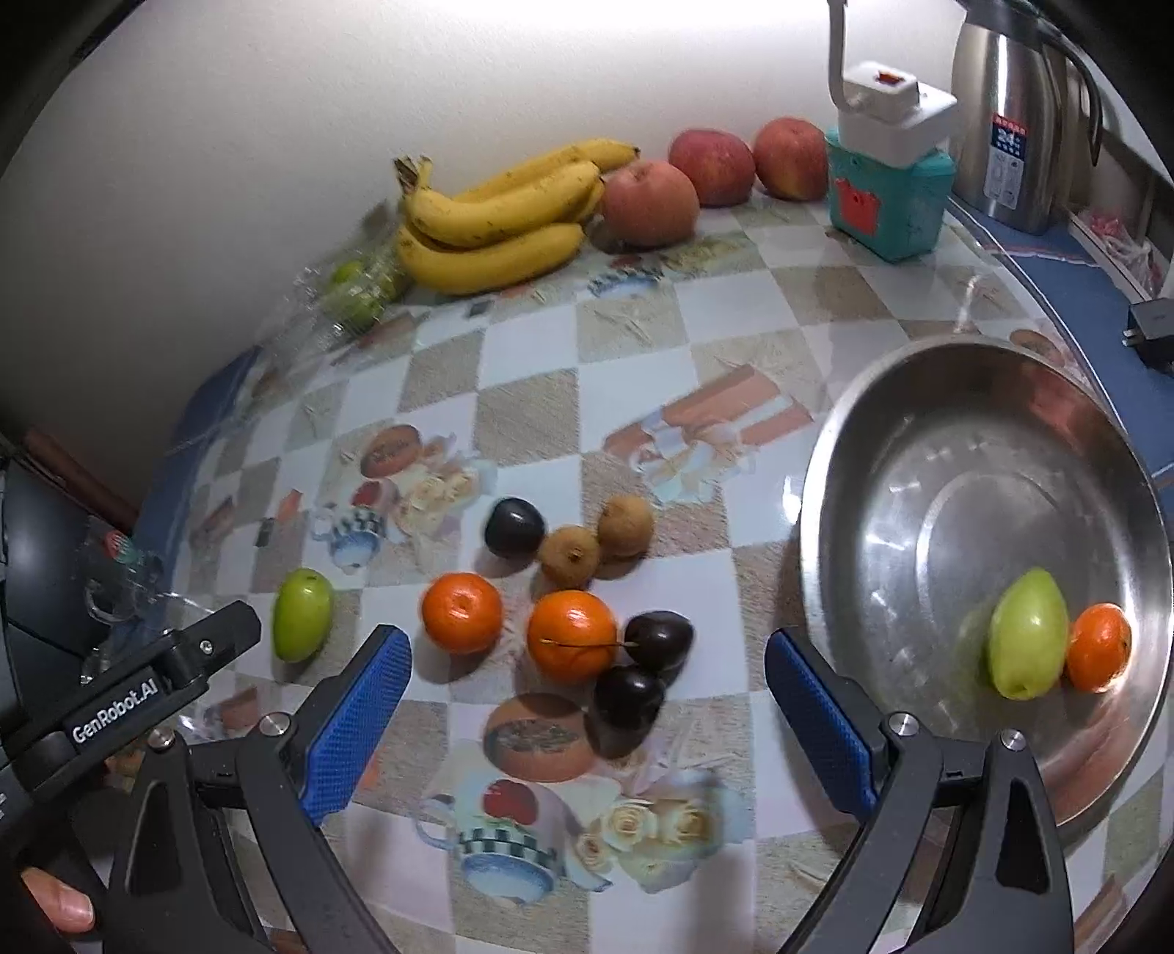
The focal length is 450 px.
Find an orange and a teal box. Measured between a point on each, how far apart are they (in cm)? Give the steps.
Orange: at (462, 604), depth ~ 18.0 cm
Teal box: at (890, 210), depth ~ 19.5 cm
Gap across the image ~ 34.4 cm
Depth gap = 19.5 - 18.0 = 1.5 cm
Distance = sqrt(gap across the image**2 + depth gap**2) = sqrt(34.4**2 + 1.5**2) = 34.4 cm
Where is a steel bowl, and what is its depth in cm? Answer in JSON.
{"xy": [960, 468], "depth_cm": 16.2}
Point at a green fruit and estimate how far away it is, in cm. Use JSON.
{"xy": [303, 607], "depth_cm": 20.7}
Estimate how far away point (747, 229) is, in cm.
28.1
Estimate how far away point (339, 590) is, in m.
0.241
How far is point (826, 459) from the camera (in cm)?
15.5
